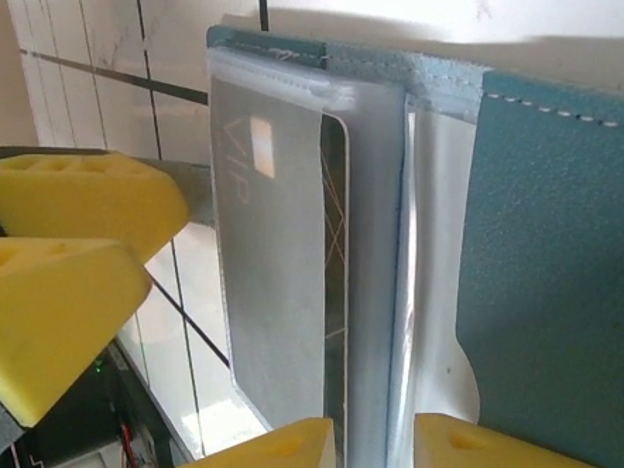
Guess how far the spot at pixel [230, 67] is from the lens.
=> 0.120 metres, roughly.
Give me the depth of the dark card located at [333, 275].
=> It's roughly 0.097 metres from the lens.
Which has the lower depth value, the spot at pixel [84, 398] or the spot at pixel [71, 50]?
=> The closer one is the spot at pixel [71, 50].
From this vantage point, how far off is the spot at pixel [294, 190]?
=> It's about 0.102 metres away.
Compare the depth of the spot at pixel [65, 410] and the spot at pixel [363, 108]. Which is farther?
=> The spot at pixel [65, 410], it's more distant.
